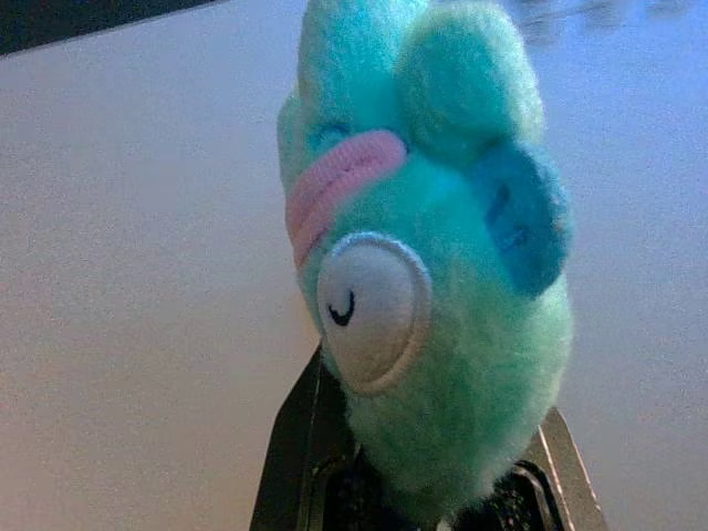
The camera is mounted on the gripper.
point 302,454 ↔ the turquoise plush toy at 430,254 distance: 34 mm
the turquoise plush toy at 430,254 distance from lens: 57 mm
point 543,457 camera range: 64 mm
depth at point 368,248: 60 mm
point 509,471 camera range: 62 mm
